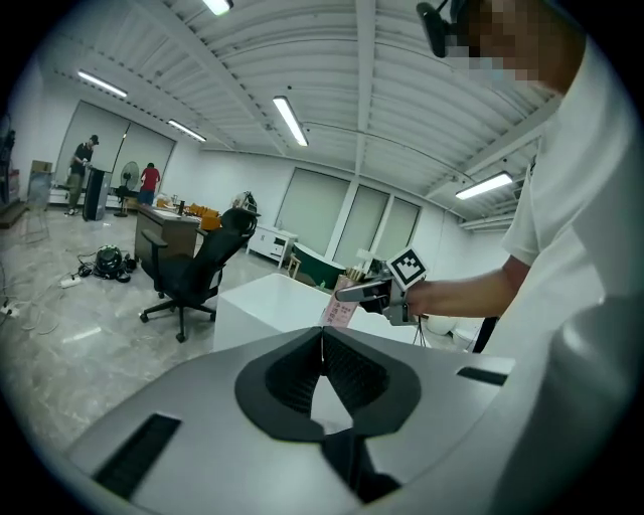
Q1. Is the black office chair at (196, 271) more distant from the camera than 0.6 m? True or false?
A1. True.

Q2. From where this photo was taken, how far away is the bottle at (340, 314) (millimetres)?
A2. Around 322 mm.

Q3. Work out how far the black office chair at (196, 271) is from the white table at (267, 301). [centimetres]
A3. Straight line: 49.7 cm.

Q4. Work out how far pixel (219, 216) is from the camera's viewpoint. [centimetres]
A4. Estimated at 397.2 cm.

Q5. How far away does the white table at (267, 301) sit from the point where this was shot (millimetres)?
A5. Looks like 899 mm.

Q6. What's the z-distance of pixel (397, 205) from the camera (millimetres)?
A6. Maybe 3374 mm.

